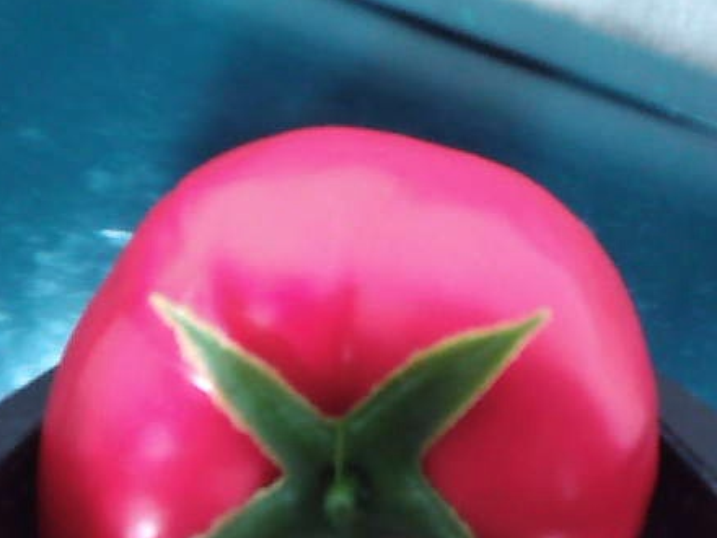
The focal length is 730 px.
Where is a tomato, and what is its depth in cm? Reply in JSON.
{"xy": [321, 256], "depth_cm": 7.5}
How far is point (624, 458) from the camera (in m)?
0.07
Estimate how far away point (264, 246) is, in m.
0.08
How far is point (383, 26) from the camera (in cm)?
14.1
